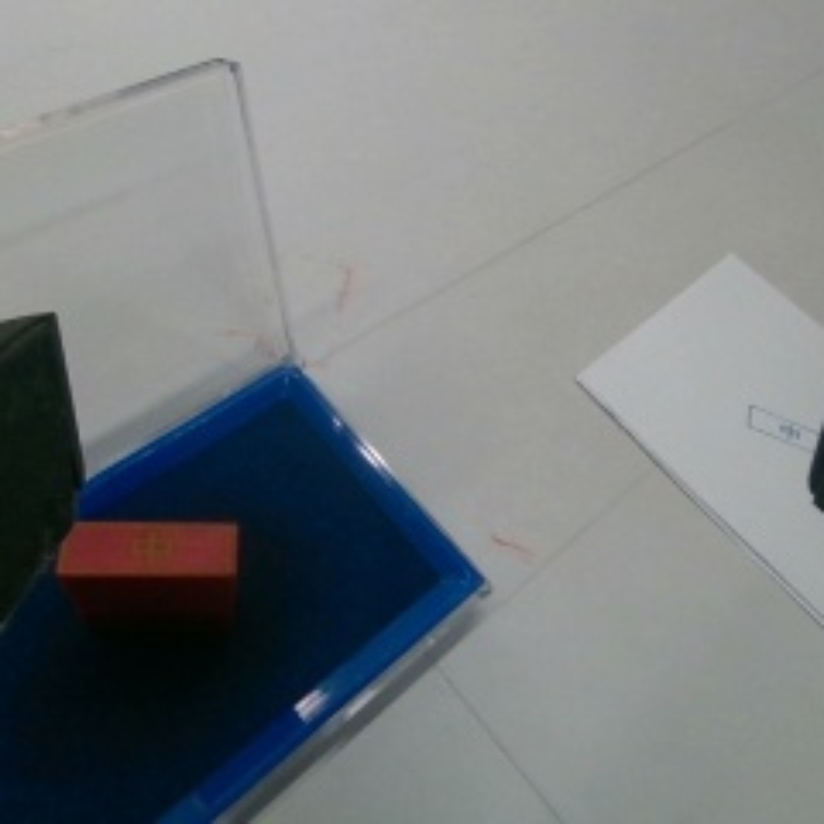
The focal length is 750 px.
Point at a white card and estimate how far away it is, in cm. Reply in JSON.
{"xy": [767, 465], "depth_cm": 24.9}
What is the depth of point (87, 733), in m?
0.160
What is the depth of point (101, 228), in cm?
24.5
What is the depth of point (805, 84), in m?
0.375
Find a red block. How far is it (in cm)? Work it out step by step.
Position in the image: (145, 571)
Edges: (60, 576), (238, 576)
Apparent span = 238 - 60 = 178 px
True span ≈ 3.2 cm
Depth = focal length * true span / apparent span = 750 * 3.2 / 178 = 13.5 cm
